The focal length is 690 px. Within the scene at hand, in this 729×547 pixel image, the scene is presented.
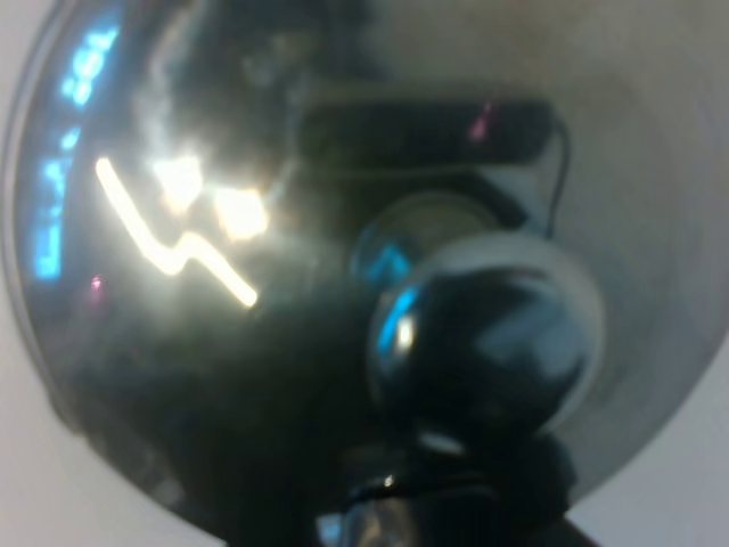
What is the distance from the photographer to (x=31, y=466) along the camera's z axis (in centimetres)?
19.0

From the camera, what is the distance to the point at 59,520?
19.4cm

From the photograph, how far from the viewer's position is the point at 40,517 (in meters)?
0.194

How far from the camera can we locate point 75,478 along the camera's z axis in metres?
0.192

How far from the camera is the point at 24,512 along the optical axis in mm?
193

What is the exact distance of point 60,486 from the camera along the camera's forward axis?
0.629 ft
